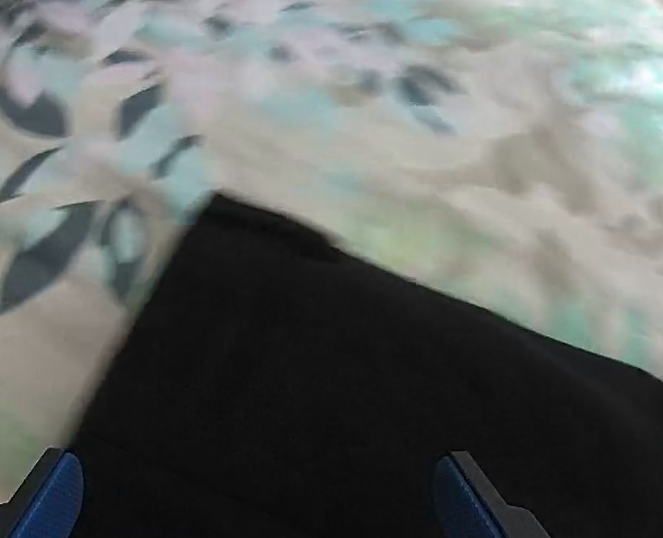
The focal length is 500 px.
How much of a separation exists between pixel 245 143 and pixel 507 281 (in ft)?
0.469

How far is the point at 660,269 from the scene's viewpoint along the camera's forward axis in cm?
28.8

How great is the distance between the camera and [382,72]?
28.7cm

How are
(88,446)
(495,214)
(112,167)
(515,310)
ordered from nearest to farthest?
1. (88,446)
2. (112,167)
3. (515,310)
4. (495,214)

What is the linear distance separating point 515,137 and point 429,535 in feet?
0.803

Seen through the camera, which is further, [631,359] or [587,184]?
[587,184]

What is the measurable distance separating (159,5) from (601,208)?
0.304 metres

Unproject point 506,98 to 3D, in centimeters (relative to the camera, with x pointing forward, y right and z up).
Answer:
(31.4, 12.2, 11.7)

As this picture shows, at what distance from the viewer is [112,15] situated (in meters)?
0.249

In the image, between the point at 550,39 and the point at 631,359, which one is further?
the point at 550,39

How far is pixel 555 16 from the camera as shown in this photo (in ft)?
1.296

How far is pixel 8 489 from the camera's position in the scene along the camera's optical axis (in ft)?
0.432

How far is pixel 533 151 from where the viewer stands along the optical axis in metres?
0.296

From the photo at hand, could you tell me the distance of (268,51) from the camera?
26.5cm

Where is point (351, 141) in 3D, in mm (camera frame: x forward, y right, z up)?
(251, 11, 65)

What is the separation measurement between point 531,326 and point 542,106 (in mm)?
179

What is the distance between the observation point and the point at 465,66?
31.5 cm

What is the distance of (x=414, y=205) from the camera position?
0.243 meters

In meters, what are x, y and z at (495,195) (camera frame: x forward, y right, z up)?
(0.264, 0.091, 0.041)

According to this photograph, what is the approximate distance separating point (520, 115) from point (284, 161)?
0.178 metres

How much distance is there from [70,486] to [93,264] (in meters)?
0.111

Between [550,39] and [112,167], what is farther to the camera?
[550,39]

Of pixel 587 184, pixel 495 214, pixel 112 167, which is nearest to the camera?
pixel 112 167
